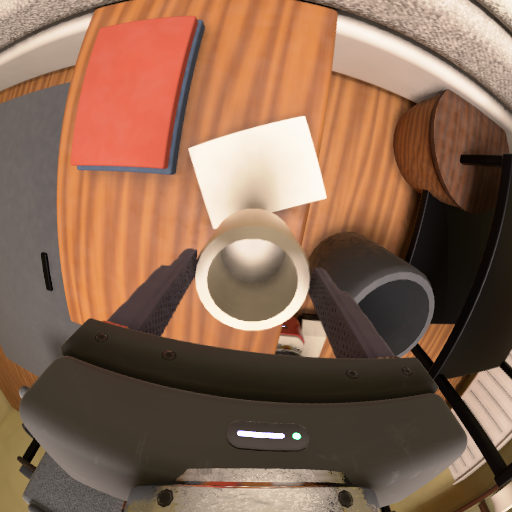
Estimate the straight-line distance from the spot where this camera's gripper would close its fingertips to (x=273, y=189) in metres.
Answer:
0.257

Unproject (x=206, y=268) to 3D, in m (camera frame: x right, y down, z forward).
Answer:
(-0.040, 0.010, 0.197)

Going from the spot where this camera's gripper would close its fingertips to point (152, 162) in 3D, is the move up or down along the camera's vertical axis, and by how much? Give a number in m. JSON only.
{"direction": "up", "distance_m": 0.168}

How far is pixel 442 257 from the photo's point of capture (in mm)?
801

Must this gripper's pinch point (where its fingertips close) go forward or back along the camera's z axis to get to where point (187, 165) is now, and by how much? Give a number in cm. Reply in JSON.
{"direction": "forward", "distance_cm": 21.4}

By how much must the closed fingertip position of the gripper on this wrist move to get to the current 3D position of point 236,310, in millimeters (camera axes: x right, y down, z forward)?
(-17, 38, 18)

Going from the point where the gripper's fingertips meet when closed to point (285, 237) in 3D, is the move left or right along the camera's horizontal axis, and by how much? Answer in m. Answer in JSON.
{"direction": "right", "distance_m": 0.024}

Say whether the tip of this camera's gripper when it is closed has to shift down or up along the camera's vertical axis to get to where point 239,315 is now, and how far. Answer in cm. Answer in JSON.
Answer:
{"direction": "down", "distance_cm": 4.1}

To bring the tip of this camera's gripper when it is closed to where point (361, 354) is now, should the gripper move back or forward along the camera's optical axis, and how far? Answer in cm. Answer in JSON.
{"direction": "back", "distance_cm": 10.7}

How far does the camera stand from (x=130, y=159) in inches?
14.05

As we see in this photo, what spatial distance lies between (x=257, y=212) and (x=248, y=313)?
10.0 cm

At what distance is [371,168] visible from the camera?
2.792ft

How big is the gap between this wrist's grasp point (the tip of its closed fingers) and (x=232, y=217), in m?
0.065

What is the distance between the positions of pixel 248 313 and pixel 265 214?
0.098 m

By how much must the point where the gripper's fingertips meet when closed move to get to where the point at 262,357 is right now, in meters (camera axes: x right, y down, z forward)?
(0.004, 0.019, -0.134)

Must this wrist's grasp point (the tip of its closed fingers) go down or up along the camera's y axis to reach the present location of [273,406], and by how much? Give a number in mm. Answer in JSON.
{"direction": "down", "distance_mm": 25}

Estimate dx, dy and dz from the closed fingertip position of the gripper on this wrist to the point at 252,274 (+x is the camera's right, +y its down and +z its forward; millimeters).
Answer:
(-3, 9, 83)

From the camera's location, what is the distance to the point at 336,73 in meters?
0.729

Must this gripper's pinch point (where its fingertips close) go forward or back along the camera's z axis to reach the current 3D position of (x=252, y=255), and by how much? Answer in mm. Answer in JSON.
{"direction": "forward", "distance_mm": 75}

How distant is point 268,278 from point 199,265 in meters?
0.116
